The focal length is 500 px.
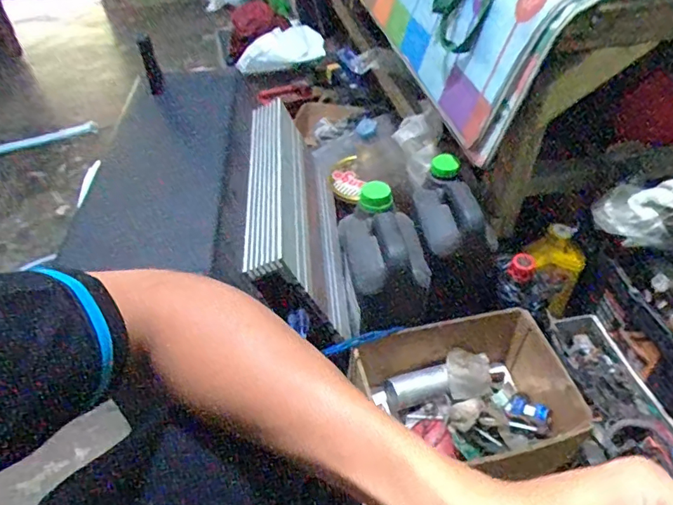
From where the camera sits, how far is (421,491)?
0.724 ft

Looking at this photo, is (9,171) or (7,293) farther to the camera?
(9,171)

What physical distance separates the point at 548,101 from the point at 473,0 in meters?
0.180

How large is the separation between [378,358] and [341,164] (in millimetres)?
487

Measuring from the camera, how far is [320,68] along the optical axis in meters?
1.650

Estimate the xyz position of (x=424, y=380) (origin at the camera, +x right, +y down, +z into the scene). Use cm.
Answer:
(13.9, 20.4, 79.0)

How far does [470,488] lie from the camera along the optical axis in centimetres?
21.4

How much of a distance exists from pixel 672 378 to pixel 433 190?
0.454 meters

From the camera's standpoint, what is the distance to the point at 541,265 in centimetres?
86.2

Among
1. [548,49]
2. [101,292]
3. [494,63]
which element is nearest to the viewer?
[101,292]

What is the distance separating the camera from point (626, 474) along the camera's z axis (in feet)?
0.640

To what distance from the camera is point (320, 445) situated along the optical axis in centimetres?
25.8

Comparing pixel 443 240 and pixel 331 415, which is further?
pixel 443 240

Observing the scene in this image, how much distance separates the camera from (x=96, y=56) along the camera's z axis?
210.9 cm

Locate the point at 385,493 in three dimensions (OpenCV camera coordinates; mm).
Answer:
(22, 110, 229)

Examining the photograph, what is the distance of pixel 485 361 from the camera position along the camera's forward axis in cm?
82.0

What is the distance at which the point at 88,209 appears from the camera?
148.0 cm

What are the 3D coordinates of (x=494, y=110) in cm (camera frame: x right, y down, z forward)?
(21.3, -19.1, 67.0)

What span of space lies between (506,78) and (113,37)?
6.530 feet

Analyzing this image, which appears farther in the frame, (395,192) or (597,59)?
(395,192)

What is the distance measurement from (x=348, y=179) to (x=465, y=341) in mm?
456

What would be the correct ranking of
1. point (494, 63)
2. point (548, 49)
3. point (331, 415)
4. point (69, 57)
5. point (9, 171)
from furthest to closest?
1. point (69, 57)
2. point (9, 171)
3. point (494, 63)
4. point (548, 49)
5. point (331, 415)

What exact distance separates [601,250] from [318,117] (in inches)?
32.32
